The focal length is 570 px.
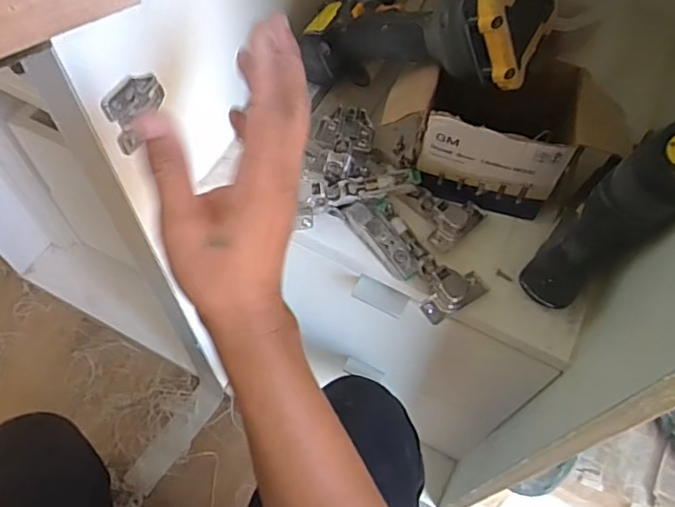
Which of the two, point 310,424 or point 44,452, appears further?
point 44,452

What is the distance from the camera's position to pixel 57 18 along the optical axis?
283 mm

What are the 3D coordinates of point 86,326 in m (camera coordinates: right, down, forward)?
(-0.415, 0.121, 0.945)

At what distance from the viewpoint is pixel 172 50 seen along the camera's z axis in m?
0.42

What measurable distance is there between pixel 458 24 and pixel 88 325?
0.78m

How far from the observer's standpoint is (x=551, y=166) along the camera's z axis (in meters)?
0.46

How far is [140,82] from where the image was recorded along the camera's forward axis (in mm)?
401

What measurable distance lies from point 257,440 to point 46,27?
24.5 cm

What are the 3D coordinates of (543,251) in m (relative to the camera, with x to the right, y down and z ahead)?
(0.172, -0.002, 0.469)

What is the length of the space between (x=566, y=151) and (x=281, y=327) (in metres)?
0.27

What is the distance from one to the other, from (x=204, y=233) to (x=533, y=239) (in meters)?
0.33

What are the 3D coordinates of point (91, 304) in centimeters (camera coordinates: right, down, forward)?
(-41.3, 8.6, 96.2)

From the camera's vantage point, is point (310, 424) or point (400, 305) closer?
point (310, 424)

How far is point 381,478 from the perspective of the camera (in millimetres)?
580

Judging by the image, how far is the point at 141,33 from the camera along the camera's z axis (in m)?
0.38

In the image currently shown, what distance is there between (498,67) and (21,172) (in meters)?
0.71

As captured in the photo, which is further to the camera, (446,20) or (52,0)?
(446,20)

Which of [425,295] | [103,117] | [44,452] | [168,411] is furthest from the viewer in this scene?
[168,411]

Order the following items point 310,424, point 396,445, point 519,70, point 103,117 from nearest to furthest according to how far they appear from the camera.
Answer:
point 310,424 → point 103,117 → point 519,70 → point 396,445

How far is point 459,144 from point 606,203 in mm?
128

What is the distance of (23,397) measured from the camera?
877mm

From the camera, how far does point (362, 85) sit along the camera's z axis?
0.57 metres

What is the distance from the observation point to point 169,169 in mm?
298
